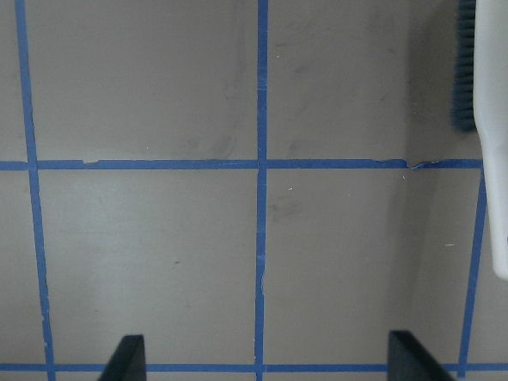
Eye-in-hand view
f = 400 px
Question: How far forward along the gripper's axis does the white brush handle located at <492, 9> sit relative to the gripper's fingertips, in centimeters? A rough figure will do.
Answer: About 20 centimeters.

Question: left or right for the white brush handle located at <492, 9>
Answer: Right, I think.

